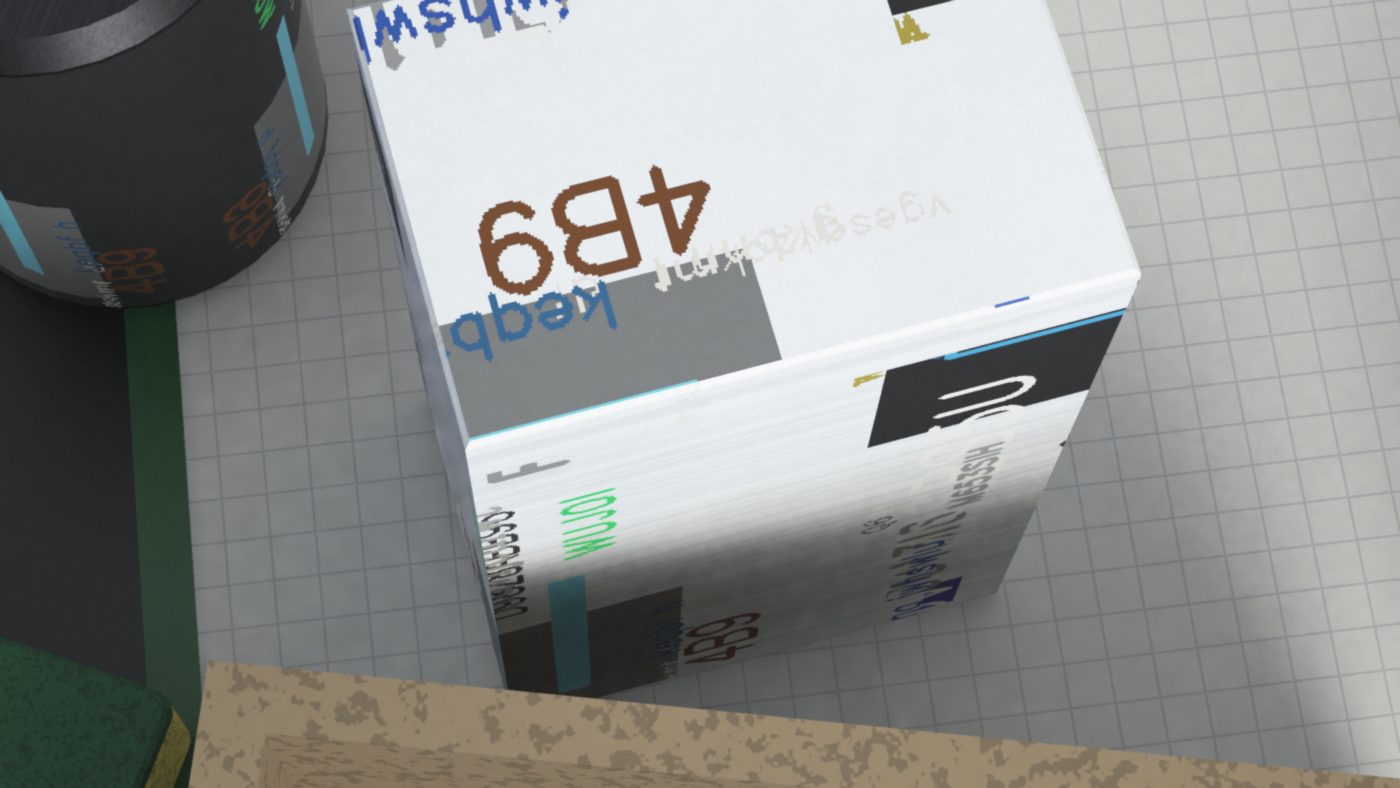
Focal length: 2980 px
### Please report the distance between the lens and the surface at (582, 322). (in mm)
380 mm

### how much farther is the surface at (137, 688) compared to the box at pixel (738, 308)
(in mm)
118 mm

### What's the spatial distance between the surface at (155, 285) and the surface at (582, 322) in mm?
178 mm

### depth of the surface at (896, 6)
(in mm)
395 mm

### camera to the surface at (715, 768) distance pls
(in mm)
405 mm

